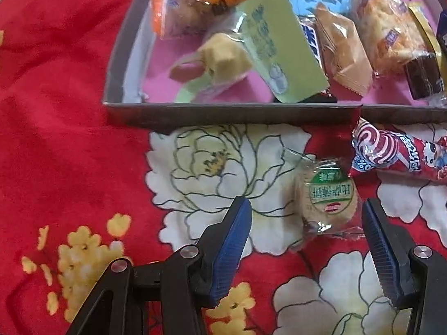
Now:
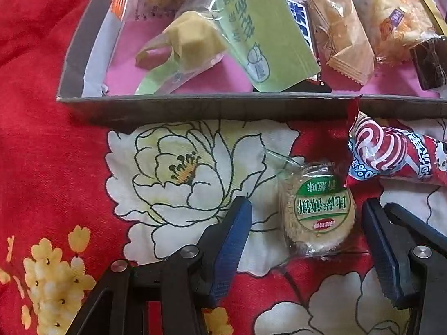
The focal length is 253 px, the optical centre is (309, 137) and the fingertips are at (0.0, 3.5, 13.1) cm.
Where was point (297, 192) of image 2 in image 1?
[311, 180]
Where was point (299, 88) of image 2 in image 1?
[312, 99]
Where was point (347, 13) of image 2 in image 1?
[350, 34]
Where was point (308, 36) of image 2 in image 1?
[318, 55]
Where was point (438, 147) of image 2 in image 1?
[426, 147]
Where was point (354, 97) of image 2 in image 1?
[356, 106]
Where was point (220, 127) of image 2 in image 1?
[246, 129]
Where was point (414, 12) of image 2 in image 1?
[408, 31]
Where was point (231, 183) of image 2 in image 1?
[254, 174]
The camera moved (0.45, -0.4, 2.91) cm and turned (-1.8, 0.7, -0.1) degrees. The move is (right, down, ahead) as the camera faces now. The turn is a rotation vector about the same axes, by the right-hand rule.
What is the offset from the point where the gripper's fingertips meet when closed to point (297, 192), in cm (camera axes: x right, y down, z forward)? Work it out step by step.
Match in image 1: (311, 180)
Lens distortion: small
With the camera's turn undone = (311, 180) rotated by (1.8, -0.7, 0.1) degrees = (308, 172)
Parallax in y = 172 − 192 = -20 px
Pixels from centre = 172 − 137 = 35 px
Depth = (focal length × move down − pixels from centre × move ahead) / parallax = (253 × (-0.4) − 35 × 2.91) / (-20) = (-101.2 − 101.85) / (-20) = -203.05 / (-20) = 10.2 cm
Right of the camera = (x − centre x) × depth / focal length = (297 − 309) × 10.2 / 253 = -0.5 cm
Down from the camera = (y − centre y) × depth / focal length = (192 − 137) × 10.2 / 253 = 2.2 cm
From the fingertips = (right, down, depth) − fingertips = (-0.5, 2.2, 10.2) − (0.0, 3.5, 13.1) = (-0.5, -1.3, -2.9) cm
Between the fingers? no
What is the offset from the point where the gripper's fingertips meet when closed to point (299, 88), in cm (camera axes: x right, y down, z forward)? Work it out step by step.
Match in image 1: (312, 99)
Lens distortion: small
With the camera's turn undone = (312, 99) rotated by (1.8, -0.7, 0.1) degrees = (309, 91)
Parallax in x = 309 − 299 = 10 px
Pixels from centre = 309 − 309 = 0 px
Depth = (focal length × move right − pixels from centre × move ahead) / parallax = (253 × 0.45 − 0 × 2.91) / 10 = (113.85 − 0) / 10 = 113.85 / 10 = 11.4 cm
Right of the camera = (x − centre x) × depth / focal length = (299 − 309) × 11.4 / 253 = -0.5 cm
Down from the camera = (y − centre y) × depth / focal length = (88 − 137) × 11.4 / 253 = -2.2 cm
From the fingertips = (right, down, depth) − fingertips = (-0.5, -2.2, 11.4) − (0.0, 3.5, 13.1) = (-0.5, -5.7, -1.7) cm
Between the fingers? no
